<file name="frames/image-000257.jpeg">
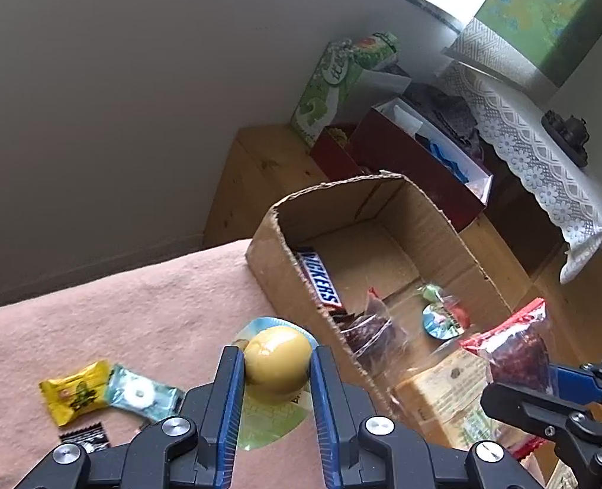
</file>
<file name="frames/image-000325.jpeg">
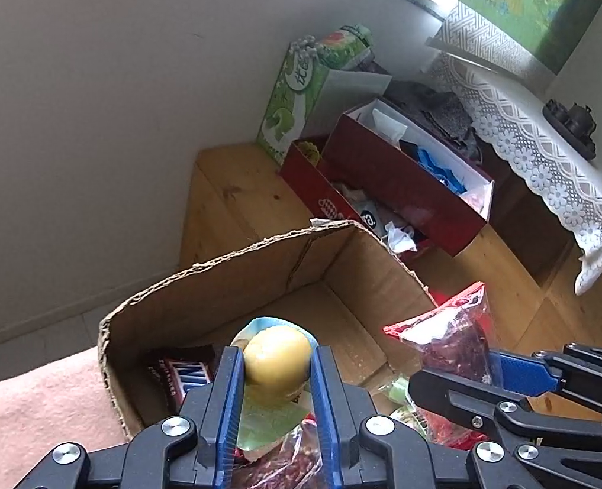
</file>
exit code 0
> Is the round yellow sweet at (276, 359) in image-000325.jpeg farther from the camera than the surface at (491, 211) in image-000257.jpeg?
no
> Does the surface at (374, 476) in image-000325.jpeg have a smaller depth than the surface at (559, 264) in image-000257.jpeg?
yes
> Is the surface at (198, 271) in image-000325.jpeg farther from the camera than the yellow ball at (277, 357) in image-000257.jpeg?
yes
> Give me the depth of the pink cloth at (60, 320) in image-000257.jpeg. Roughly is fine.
19 cm
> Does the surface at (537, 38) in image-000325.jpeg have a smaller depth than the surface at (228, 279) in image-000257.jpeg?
no
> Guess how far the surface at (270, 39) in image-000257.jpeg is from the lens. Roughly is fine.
63 cm
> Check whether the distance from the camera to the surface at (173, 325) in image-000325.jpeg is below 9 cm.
no
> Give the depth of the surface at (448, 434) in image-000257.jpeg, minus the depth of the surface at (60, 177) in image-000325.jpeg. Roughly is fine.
-31 cm
